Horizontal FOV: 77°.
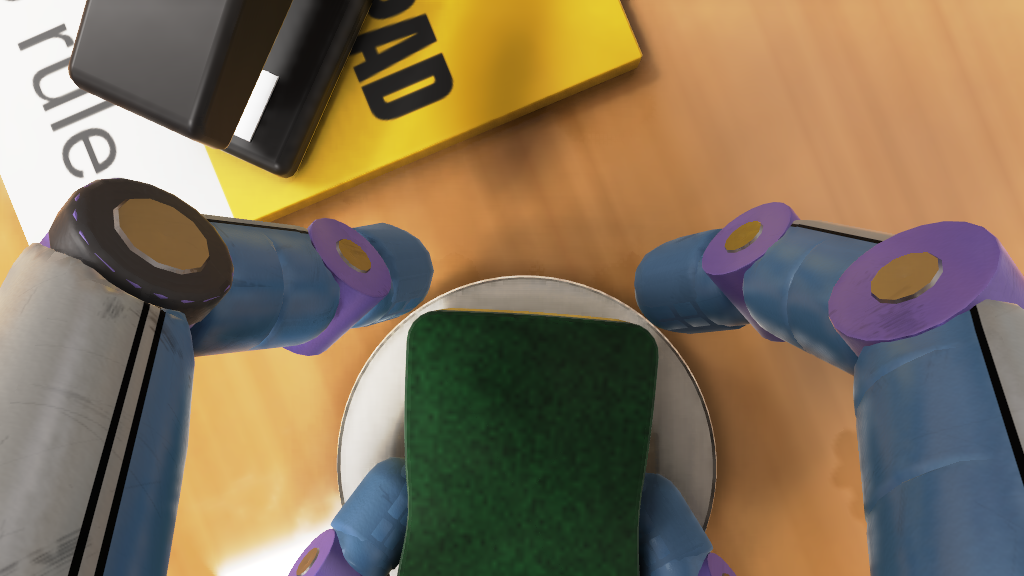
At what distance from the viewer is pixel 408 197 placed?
21.9 centimetres

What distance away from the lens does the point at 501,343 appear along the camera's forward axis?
0.17 metres

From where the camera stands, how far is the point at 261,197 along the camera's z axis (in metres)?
0.21

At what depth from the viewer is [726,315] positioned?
130mm

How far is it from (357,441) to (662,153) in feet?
0.45

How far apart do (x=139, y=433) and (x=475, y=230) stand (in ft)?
0.52

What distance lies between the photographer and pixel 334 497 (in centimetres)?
22.0

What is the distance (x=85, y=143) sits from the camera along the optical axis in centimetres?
21.2

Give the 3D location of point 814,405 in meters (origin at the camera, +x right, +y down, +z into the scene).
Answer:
(0.100, 0.039, 0.214)

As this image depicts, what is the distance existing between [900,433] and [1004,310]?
0.77 inches

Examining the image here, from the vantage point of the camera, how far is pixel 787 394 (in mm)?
215

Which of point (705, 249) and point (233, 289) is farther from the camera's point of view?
point (705, 249)

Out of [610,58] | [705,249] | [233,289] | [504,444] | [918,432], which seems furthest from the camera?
[610,58]

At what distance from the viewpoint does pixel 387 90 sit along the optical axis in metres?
0.21

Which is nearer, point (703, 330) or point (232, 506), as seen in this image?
point (703, 330)

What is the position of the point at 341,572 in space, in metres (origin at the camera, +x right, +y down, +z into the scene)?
(-0.043, 0.072, 0.163)

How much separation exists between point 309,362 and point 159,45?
0.357 ft

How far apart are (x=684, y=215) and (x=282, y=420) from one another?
15.3 centimetres

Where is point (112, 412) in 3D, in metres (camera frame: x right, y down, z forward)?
(-0.040, 0.012, 0.064)

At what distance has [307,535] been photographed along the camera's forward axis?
0.22 m

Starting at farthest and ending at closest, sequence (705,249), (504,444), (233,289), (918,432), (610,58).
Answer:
(610,58), (504,444), (705,249), (233,289), (918,432)

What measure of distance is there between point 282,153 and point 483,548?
0.424 feet

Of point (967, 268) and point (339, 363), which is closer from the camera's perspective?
point (967, 268)
